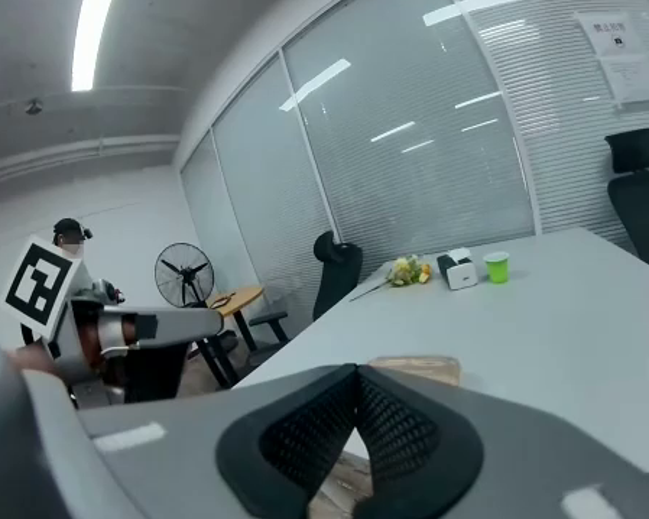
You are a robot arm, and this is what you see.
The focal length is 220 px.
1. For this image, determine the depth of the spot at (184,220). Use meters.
2.70 m
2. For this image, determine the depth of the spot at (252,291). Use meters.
1.74 m
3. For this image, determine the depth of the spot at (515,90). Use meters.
0.57 m
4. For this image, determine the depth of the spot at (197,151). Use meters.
2.21 m
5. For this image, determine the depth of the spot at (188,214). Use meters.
2.74 m
